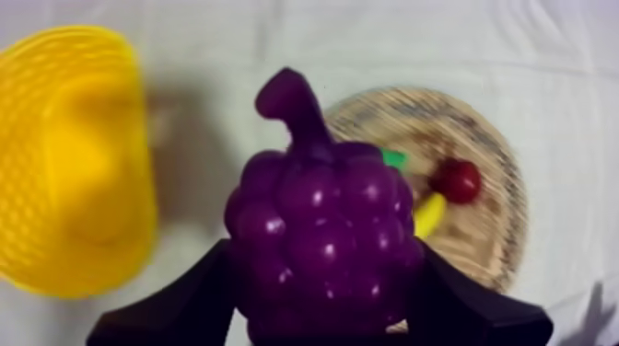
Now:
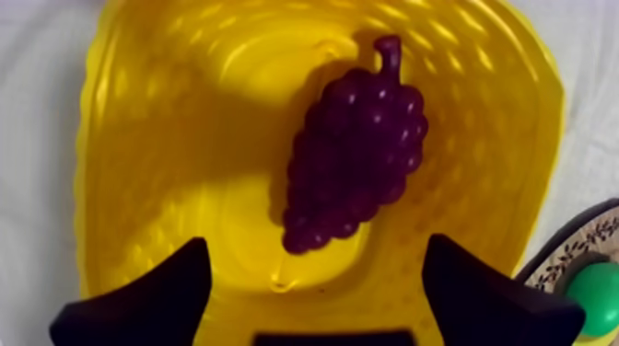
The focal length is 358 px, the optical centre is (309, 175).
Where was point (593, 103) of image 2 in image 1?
[285, 39]
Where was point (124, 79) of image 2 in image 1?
out of view
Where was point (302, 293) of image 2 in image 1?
[117, 239]
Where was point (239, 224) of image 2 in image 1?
[73, 203]
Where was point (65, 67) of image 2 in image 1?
out of view
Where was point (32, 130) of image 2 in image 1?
out of view
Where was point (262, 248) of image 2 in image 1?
[88, 215]
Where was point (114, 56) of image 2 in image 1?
out of view
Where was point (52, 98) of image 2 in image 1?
out of view
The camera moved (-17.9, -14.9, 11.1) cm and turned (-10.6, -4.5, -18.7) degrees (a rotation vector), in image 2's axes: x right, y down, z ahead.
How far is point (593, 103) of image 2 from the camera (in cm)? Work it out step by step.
Match in image 1: (285, 39)
Lens distortion: too large to triangulate
Depth ≈ 22.5 cm
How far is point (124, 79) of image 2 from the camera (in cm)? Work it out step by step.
Match in image 1: out of view, so can't triangulate
Depth ≈ 13.2 cm
